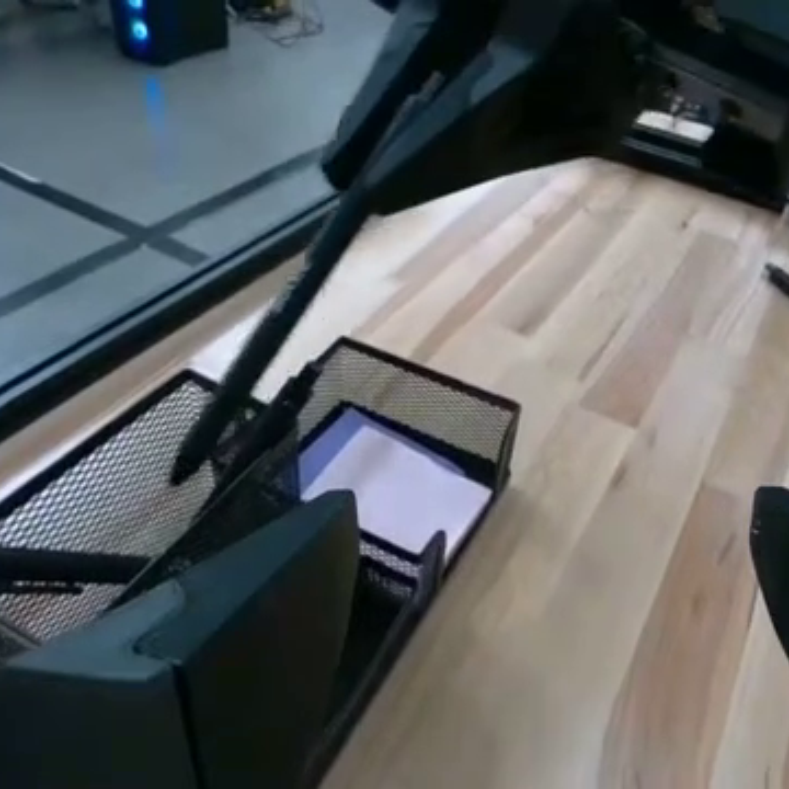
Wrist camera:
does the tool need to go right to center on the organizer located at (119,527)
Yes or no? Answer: no
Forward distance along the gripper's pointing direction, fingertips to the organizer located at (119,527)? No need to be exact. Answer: Around 5in to go.
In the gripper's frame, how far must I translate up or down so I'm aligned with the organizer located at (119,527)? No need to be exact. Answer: Go 3in down.
